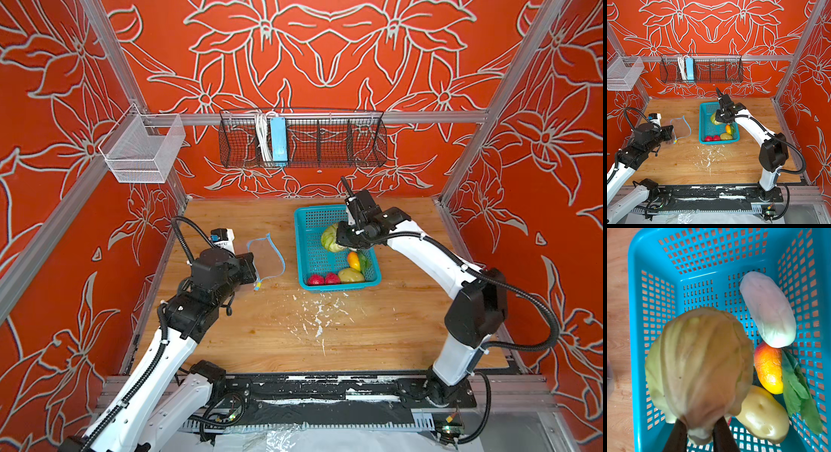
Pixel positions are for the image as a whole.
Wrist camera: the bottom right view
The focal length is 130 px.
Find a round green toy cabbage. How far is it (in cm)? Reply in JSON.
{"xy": [700, 358], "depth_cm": 7.6}
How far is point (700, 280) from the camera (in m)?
0.279
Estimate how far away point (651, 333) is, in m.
0.231
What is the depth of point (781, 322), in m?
0.168
